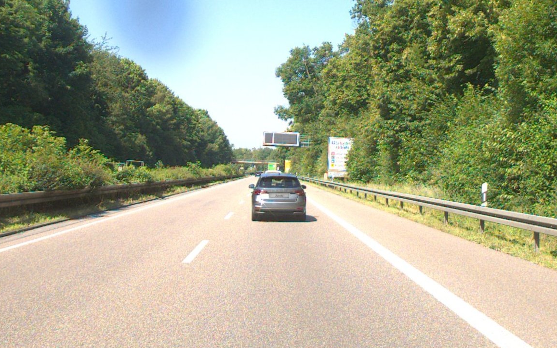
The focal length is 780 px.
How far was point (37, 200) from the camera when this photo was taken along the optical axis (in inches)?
879

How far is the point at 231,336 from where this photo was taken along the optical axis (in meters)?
7.31

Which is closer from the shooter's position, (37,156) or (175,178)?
(37,156)

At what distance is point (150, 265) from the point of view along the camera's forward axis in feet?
41.8

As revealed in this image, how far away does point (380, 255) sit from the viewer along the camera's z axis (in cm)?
1472

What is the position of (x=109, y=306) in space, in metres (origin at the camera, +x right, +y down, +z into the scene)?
(-1.94, 1.45, 8.96)

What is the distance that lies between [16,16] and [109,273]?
2231 inches

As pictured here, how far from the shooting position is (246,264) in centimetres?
1316

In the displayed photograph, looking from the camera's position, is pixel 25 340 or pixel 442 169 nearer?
pixel 25 340

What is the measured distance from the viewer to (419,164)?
42.7 m

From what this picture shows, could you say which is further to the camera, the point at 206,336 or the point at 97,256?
the point at 97,256

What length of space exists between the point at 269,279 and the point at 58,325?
13.0 feet

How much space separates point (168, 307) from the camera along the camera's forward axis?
8.91 meters

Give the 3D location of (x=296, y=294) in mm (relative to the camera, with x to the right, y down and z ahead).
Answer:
(227, 1458, 9864)

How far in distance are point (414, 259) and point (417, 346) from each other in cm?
731

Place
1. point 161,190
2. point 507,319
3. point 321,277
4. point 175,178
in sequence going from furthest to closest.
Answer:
point 175,178 > point 161,190 > point 321,277 > point 507,319

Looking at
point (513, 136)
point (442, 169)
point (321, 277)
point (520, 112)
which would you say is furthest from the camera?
point (442, 169)

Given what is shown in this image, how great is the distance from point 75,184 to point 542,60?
598 inches

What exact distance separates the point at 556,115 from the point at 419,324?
14550 millimetres

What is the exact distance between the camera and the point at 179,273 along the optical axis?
38.9ft

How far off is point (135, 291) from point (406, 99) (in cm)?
3704

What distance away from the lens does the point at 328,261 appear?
1377 centimetres

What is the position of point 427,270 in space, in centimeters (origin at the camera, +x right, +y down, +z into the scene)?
(238, 148, 1243)
